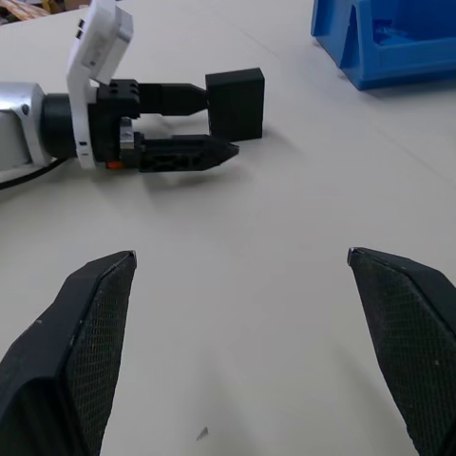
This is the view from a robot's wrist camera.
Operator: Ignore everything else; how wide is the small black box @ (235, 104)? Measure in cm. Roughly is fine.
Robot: 5 cm.
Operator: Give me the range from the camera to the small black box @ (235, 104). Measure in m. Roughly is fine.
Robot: 0.30 m.
